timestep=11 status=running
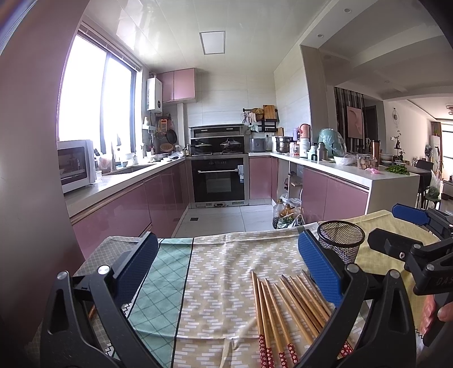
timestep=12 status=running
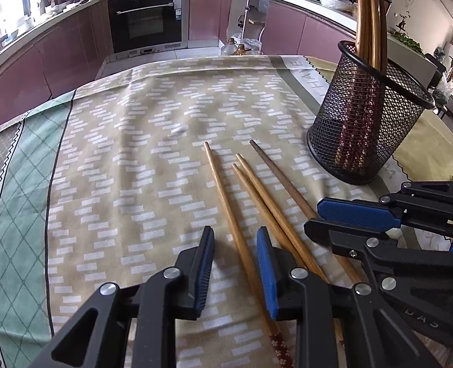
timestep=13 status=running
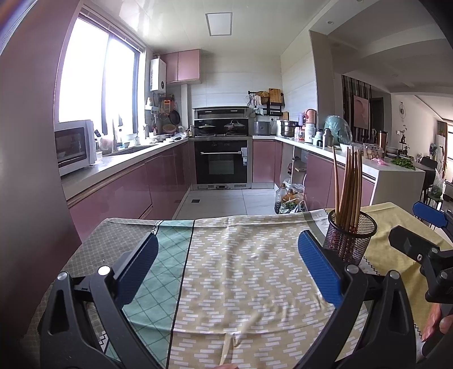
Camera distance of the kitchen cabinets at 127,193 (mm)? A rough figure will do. ~860 millimetres
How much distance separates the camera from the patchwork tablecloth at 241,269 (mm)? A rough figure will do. ~268 millimetres
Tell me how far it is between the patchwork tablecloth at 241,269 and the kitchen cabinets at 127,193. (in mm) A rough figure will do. ~835 millimetres
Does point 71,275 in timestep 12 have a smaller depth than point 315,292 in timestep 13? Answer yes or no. Yes
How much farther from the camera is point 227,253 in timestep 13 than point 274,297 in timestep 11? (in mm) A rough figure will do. 74 millimetres
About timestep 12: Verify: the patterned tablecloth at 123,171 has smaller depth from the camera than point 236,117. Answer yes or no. Yes
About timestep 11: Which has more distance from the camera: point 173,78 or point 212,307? Point 173,78
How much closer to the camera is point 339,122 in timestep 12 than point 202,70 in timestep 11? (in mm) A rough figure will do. 2390 millimetres
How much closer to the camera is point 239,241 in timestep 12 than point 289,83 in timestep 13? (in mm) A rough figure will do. 2197 millimetres
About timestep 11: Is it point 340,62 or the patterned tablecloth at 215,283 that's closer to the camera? The patterned tablecloth at 215,283
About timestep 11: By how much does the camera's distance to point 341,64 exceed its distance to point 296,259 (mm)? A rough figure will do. ~1614 millimetres
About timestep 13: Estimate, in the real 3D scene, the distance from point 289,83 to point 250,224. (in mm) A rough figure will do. ~2731 millimetres
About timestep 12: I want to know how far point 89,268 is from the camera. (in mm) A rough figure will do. ~108 millimetres
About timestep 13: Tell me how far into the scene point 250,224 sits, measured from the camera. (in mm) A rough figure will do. ~390 millimetres
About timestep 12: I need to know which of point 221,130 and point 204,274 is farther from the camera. Point 221,130
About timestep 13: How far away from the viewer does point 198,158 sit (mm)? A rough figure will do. ~2466 millimetres
